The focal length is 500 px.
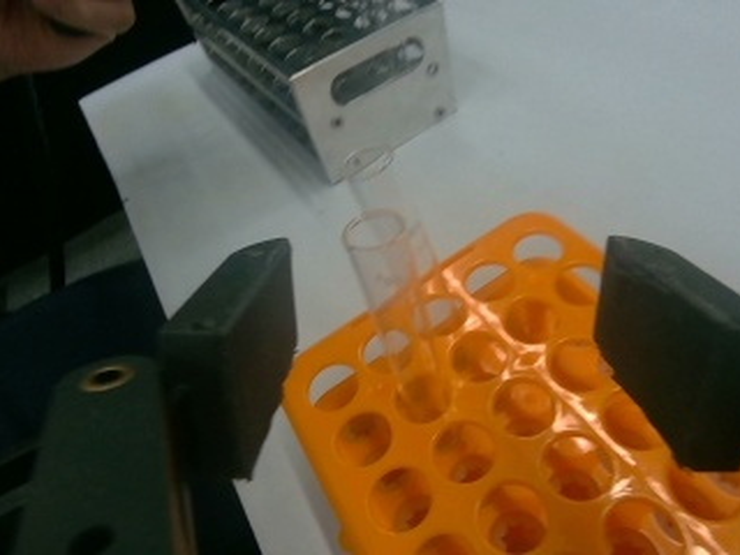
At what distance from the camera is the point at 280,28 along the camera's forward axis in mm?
308

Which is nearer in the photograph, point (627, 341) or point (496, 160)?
point (627, 341)

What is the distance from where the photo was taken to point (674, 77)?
0.297 m

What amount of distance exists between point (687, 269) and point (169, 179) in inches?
14.09

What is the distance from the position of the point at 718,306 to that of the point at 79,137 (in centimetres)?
141.0

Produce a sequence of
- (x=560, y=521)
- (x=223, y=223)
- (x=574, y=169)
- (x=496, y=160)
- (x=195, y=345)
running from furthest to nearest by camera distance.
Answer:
(x=223, y=223) > (x=496, y=160) > (x=574, y=169) > (x=560, y=521) > (x=195, y=345)

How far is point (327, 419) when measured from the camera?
0.535ft

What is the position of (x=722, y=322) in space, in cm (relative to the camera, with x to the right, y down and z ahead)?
(4.9, 0.6, 6.5)

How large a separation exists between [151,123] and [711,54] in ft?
1.375

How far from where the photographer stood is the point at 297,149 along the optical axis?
0.352m

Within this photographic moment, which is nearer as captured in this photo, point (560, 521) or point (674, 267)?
point (674, 267)

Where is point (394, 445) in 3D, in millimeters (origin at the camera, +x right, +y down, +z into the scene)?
(8, 51, 151)

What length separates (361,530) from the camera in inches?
5.46

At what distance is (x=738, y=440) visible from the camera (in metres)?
0.069

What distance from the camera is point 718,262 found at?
0.695 ft

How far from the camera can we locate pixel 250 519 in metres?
0.200

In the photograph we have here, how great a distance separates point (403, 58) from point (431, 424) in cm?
22.7
